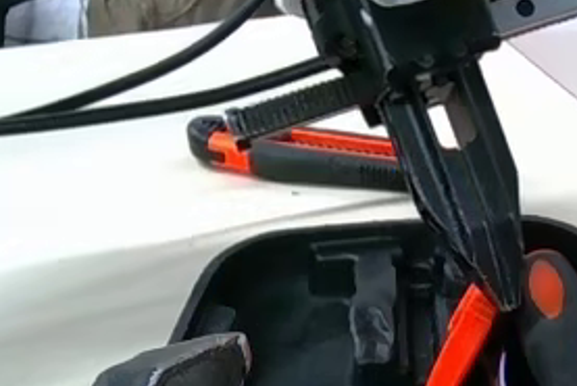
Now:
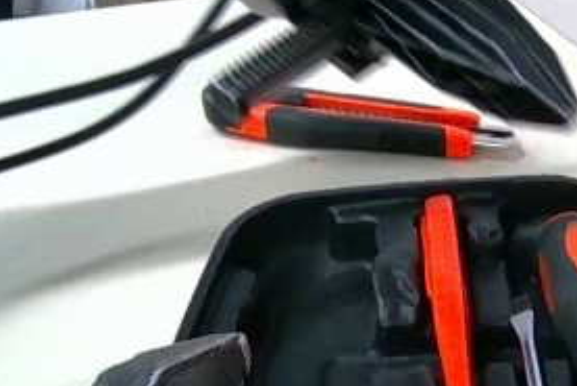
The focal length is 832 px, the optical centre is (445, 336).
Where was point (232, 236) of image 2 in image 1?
[214, 272]
